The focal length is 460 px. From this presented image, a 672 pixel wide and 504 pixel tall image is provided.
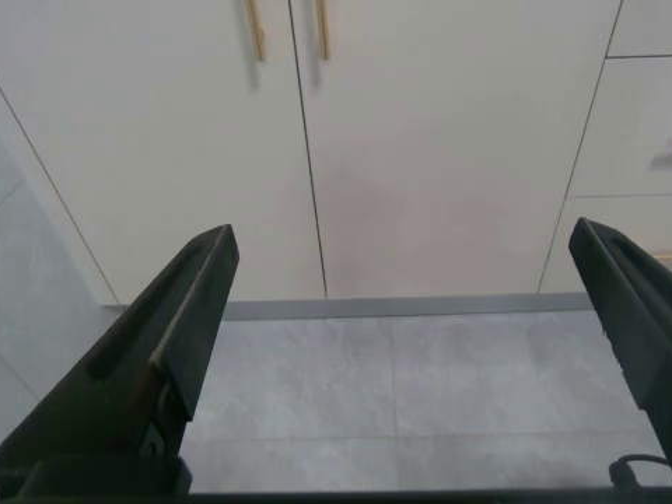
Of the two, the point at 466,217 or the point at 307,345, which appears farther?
the point at 307,345

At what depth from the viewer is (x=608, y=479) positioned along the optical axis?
68.3 cm

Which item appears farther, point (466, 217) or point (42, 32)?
point (466, 217)

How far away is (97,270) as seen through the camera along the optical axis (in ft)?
2.755

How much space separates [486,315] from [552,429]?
0.272m

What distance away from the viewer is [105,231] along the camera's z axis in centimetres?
78.1

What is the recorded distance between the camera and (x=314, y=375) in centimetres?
87.5

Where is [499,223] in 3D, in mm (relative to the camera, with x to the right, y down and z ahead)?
(280, -49, 753)

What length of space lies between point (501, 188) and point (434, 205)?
0.110m

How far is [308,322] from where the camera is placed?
0.984 metres

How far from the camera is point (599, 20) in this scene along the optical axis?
1.785 feet

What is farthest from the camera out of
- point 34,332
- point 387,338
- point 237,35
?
point 387,338

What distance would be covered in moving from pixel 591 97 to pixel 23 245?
0.859m

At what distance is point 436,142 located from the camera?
2.169ft

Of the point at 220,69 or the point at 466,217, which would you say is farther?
the point at 466,217

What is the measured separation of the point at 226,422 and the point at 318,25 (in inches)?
25.80

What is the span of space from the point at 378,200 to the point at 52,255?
0.541 metres

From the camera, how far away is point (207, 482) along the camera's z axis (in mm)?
731

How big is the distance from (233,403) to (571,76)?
767mm

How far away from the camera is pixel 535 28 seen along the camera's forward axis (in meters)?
0.554

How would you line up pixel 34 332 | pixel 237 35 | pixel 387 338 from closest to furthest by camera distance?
pixel 237 35
pixel 34 332
pixel 387 338

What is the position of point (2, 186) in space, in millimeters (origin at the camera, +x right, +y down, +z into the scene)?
(-473, -92, 674)

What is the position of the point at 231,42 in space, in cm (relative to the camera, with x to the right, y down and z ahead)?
(-13.0, -26.5, 58.3)
